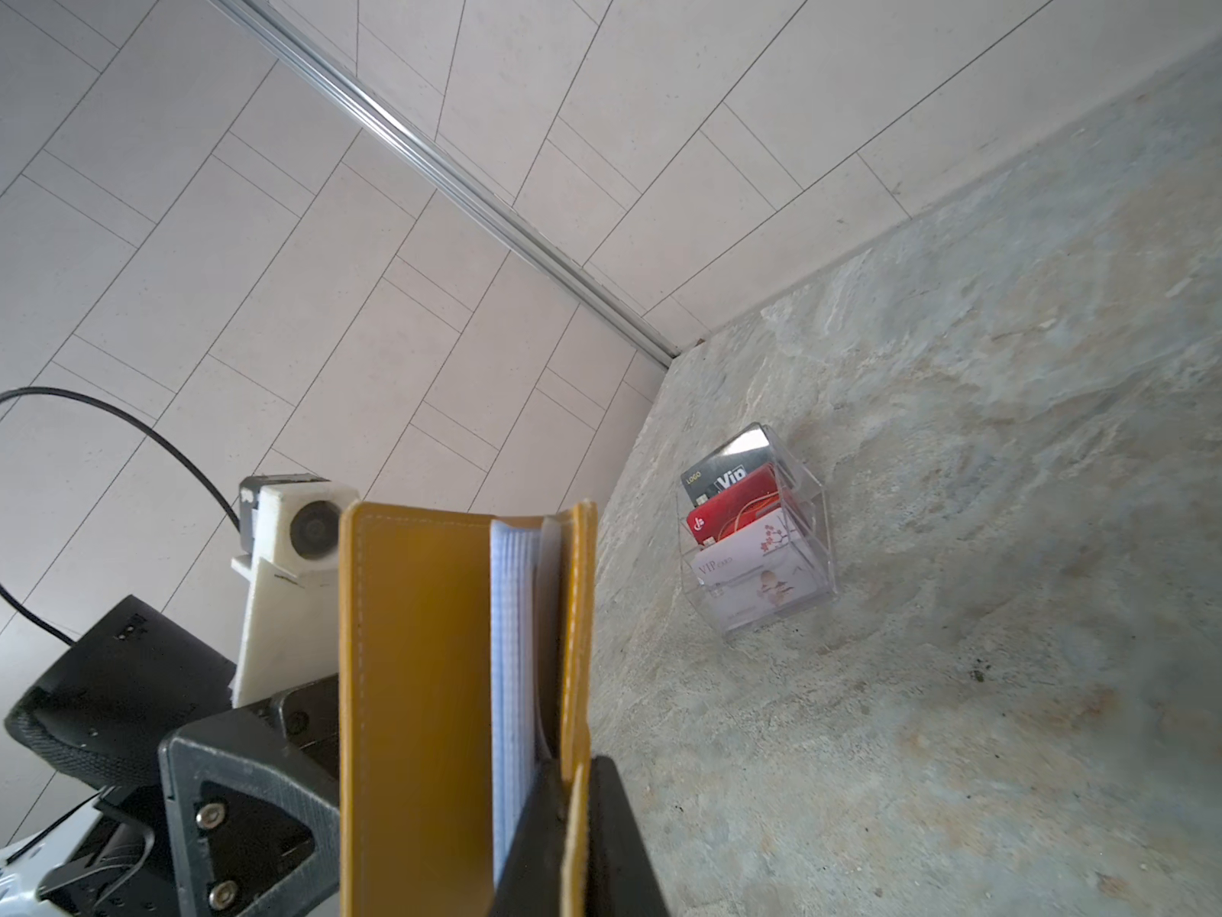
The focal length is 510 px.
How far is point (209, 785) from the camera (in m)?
0.15
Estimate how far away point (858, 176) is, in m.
0.51
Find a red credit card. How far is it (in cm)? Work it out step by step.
Position in the image: (752, 494)
Edges: (693, 535), (776, 482)
Size in pixels = sqrt((776 - 693)**2 + (535 - 482)**2) = 98 px
Real size ~ 7.9 cm
Depth = focal length * real size / size in pixels = 510 * 7.9 / 98 = 41.1 cm
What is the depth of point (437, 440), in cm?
75.1
